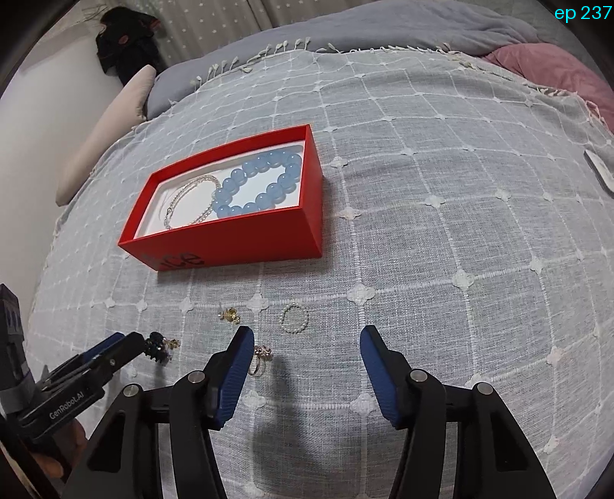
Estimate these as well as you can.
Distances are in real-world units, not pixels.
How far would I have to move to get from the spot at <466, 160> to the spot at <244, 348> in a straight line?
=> approx. 9.6 inches
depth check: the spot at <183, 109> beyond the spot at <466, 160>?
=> yes
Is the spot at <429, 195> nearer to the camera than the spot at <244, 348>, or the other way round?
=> the spot at <244, 348>
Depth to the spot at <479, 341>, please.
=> approx. 4.6 inches
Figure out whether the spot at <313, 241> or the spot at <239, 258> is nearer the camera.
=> the spot at <313, 241>
